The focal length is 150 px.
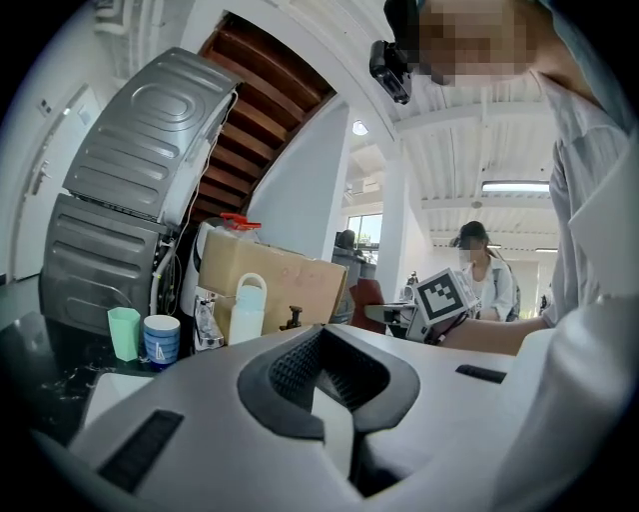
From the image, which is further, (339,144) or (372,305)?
(339,144)

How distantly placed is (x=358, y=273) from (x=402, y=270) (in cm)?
49.8

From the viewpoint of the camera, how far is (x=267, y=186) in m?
1.96

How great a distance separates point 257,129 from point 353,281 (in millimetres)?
1891

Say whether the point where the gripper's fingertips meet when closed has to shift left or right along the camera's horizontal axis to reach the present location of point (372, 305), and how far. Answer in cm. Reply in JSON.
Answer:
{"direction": "right", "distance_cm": 9.6}

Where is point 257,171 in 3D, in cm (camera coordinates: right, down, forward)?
(-82.4, -104.6, 171.6)

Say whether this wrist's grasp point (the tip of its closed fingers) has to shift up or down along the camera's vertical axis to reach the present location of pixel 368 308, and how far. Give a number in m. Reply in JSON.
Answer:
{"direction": "down", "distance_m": 0.060}

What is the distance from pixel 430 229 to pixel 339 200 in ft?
13.65

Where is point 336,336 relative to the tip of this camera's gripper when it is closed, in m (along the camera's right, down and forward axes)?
(0.002, -0.001, -0.022)

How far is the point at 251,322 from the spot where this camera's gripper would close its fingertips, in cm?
31.4

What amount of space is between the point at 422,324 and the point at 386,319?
65 millimetres

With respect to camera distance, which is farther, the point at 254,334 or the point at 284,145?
the point at 284,145

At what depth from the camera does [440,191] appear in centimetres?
241.8

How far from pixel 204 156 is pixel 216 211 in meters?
1.67

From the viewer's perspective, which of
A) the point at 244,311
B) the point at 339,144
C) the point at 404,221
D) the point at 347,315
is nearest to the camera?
the point at 244,311

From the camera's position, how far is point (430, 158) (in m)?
1.77

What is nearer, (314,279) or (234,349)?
(234,349)

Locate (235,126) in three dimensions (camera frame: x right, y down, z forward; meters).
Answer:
(-0.929, -1.366, 1.209)

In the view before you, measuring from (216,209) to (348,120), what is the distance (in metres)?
2.08

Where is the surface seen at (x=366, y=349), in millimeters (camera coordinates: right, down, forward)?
(25, 52, 71)

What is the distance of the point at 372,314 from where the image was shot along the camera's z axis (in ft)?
0.91

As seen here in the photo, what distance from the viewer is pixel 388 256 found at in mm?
1500

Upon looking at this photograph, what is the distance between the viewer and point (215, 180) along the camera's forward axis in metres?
1.57

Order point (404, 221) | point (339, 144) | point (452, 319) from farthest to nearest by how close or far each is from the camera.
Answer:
point (404, 221) > point (339, 144) > point (452, 319)

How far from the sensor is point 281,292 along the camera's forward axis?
48.4 centimetres

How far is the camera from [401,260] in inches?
57.84

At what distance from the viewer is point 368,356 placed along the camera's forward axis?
0.07 m
